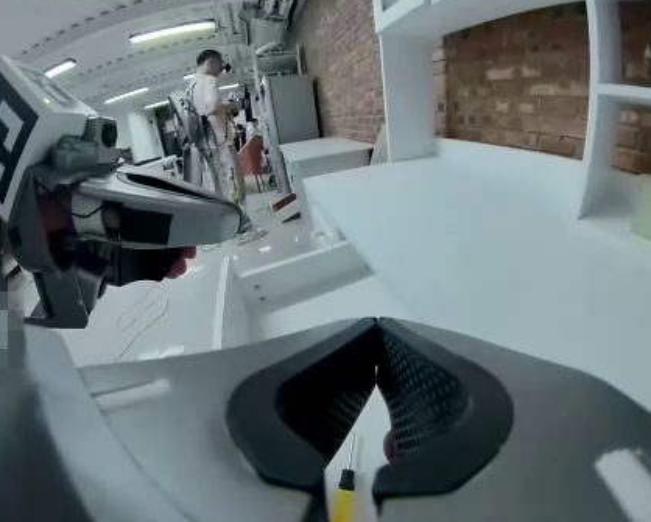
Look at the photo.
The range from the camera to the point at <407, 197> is 53.6 centimeters.
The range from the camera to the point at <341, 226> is 47.0 centimeters.
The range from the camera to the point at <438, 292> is 26.8 centimeters.
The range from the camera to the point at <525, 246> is 28.1 centimeters.
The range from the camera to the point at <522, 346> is 17.6 centimeters.
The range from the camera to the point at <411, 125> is 80.2 centimeters.
